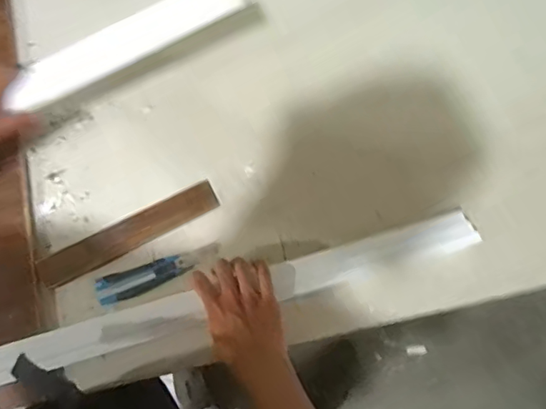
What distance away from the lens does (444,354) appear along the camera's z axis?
4.825ft

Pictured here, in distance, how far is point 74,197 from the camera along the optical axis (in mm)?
766

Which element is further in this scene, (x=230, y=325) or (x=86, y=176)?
(x=86, y=176)

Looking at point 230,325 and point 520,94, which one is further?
point 520,94

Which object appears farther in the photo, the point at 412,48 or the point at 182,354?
the point at 412,48

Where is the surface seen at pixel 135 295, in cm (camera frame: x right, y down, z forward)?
(-19.5, 12.7, 73.0)

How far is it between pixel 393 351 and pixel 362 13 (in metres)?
1.031

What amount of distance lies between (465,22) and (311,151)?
0.339m

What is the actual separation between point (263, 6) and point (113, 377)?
0.601 m

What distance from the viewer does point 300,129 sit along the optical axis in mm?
805

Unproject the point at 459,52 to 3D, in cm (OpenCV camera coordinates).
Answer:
(30.5, -25.0, 82.6)

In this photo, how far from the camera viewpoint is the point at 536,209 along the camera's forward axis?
76.3 cm

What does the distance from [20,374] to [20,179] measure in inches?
11.26

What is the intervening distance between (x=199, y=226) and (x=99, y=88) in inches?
10.66

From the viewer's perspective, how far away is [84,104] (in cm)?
78.0

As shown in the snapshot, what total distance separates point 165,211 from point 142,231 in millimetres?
43

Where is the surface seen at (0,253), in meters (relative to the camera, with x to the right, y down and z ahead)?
(-0.385, 0.068, 0.720)

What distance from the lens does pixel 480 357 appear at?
143.6 cm

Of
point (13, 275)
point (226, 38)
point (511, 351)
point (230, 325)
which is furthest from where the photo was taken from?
point (511, 351)

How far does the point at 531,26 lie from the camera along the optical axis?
2.747 feet

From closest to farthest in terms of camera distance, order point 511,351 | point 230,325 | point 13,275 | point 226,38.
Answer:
point 230,325, point 13,275, point 226,38, point 511,351

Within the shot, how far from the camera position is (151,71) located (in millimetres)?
798

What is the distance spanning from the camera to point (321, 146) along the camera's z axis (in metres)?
0.802
